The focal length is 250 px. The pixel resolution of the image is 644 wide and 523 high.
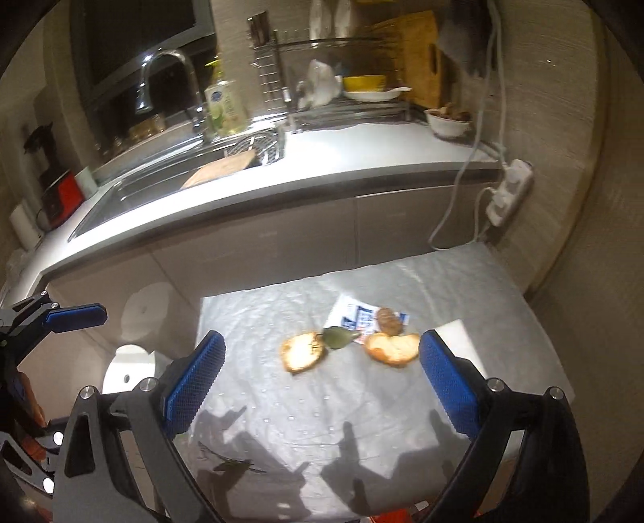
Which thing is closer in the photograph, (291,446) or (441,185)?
(291,446)

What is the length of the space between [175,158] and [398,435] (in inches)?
39.81

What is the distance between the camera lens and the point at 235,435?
0.853ft

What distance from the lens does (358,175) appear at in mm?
407

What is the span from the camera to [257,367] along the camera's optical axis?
1.095 ft

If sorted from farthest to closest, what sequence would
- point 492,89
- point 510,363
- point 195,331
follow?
point 195,331, point 492,89, point 510,363

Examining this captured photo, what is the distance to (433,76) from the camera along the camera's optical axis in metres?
0.45

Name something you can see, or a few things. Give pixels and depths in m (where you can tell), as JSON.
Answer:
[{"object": "textured beige wall", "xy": [564, 141]}, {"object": "steel sink", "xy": [168, 182], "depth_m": 0.781}]

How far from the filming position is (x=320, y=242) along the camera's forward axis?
0.51 metres

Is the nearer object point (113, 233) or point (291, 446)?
point (291, 446)

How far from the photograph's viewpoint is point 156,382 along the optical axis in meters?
0.07

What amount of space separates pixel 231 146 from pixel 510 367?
3.124 ft

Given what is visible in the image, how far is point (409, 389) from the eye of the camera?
0.28 meters

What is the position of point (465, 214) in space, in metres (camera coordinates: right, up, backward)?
(0.331, 0.116, -0.496)

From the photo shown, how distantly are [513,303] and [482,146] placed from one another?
36.0 cm

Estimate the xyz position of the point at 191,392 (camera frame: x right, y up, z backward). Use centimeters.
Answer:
(-4.9, -4.8, -7.5)

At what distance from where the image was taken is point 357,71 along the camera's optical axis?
694 millimetres

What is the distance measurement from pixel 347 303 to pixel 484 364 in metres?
0.23
